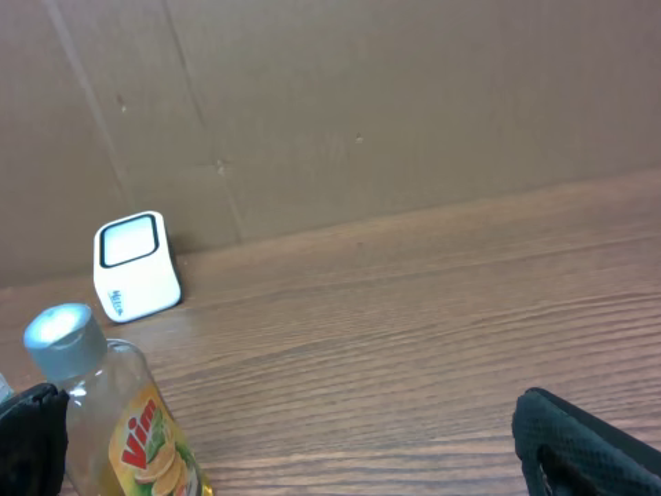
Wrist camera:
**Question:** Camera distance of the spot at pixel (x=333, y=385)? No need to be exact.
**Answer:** 358 mm

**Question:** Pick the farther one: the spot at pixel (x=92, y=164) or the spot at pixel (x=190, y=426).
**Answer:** The spot at pixel (x=92, y=164)

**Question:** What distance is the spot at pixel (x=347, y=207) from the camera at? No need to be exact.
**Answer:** 626 mm

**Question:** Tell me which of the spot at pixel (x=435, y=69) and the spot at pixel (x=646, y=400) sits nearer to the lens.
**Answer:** The spot at pixel (x=646, y=400)

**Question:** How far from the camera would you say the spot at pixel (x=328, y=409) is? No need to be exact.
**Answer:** 337 mm

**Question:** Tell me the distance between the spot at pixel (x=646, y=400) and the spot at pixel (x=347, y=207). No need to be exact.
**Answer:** 406 mm

